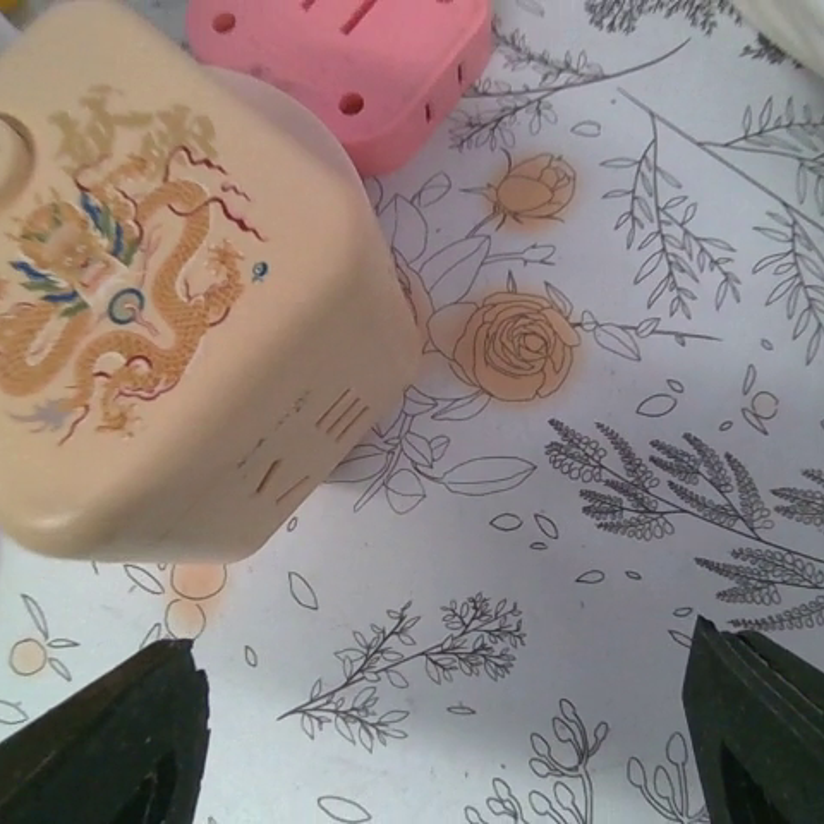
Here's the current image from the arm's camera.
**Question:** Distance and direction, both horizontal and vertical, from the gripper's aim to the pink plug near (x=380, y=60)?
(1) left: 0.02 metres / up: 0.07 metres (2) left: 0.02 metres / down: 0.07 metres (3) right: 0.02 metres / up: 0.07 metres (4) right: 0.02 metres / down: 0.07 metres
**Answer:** (1)

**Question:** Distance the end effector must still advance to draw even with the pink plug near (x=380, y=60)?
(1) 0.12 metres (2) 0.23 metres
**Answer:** (1)

